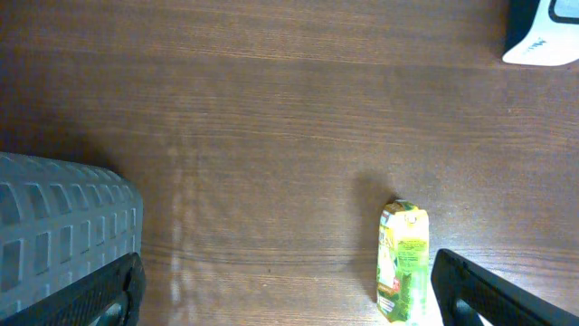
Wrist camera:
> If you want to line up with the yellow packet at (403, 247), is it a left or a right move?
right
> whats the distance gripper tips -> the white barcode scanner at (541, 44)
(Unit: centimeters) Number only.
42.5
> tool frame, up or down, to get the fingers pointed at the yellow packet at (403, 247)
down
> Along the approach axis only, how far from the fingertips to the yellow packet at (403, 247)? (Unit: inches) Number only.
7.1
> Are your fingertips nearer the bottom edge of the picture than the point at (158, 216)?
yes
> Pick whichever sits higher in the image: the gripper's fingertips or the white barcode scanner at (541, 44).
the white barcode scanner at (541, 44)
